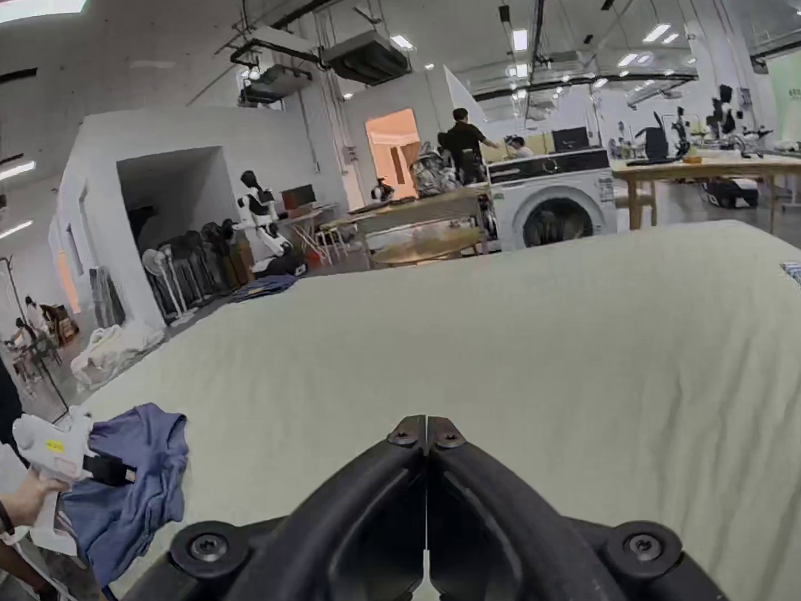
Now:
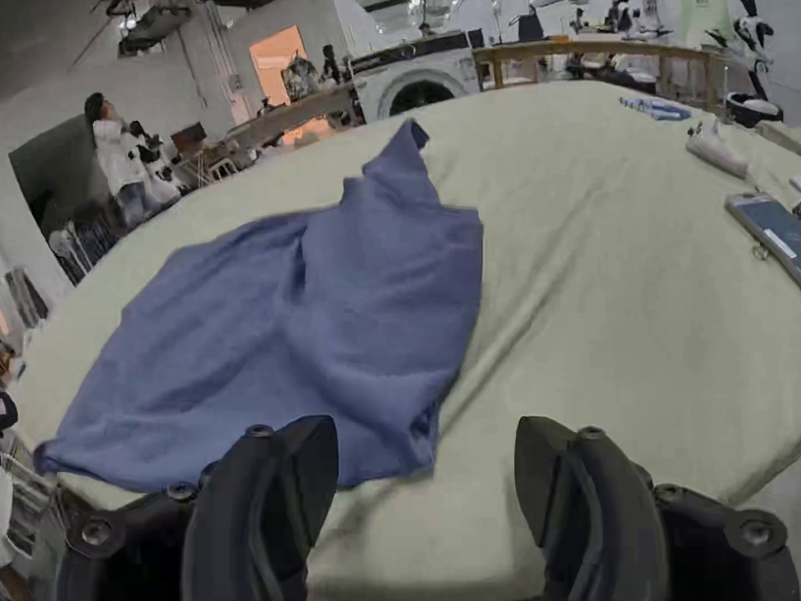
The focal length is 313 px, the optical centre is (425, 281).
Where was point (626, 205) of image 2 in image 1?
out of view
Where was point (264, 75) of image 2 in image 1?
[377, 152]
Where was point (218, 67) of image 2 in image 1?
[334, 135]
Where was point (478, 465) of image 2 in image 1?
out of view
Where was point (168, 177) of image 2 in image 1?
[274, 233]
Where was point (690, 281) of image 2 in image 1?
out of view
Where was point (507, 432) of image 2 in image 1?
out of view
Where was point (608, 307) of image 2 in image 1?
out of view
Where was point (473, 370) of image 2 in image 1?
out of view
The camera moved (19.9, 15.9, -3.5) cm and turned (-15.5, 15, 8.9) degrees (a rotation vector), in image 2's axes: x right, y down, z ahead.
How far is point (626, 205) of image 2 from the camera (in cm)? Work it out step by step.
Same point in image 1: out of view, so can't triangulate
Depth by eye ≈ 25.5 cm
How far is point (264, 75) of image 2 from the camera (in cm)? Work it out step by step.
Same point in image 1: (377, 152)
Lens distortion: too large to triangulate
Depth by eye ≈ 495.9 cm
